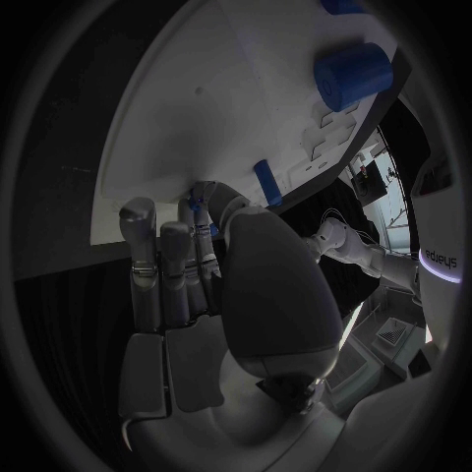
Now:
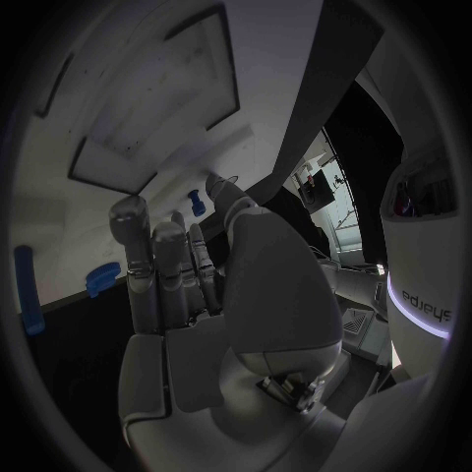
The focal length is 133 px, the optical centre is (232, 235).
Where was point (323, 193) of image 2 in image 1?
[375, 185]
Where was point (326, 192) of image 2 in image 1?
[379, 185]
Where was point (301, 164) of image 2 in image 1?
[354, 154]
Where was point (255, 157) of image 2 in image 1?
[336, 153]
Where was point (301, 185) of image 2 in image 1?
[354, 175]
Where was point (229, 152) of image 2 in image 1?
[330, 150]
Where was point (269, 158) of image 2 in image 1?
[341, 153]
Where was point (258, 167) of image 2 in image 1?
[335, 158]
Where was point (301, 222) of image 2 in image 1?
[353, 213]
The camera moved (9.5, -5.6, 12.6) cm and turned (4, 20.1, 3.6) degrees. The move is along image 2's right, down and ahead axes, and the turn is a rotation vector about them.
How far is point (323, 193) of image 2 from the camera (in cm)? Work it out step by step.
In image 1: (375, 185)
Lens distortion: too large to triangulate
Depth ≈ 145.4 cm
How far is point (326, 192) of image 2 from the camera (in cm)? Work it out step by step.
In image 1: (379, 185)
Lens distortion: too large to triangulate
Depth ≈ 141.0 cm
